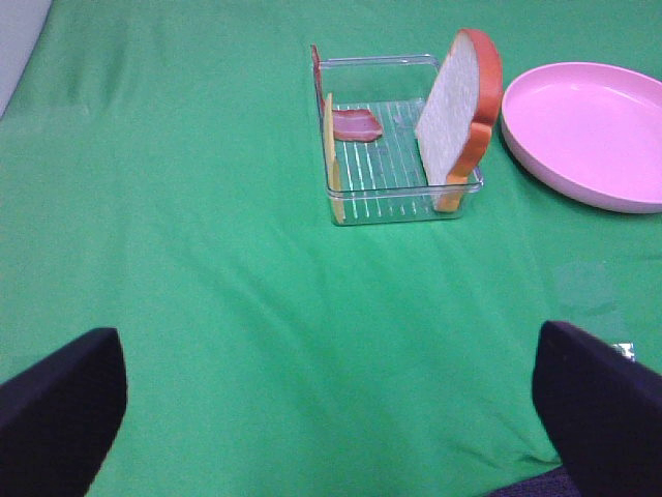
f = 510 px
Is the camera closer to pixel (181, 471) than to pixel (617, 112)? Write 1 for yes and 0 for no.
1
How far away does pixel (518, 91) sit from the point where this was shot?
554 mm.
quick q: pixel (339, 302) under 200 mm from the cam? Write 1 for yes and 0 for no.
0
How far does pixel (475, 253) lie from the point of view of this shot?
444 mm.
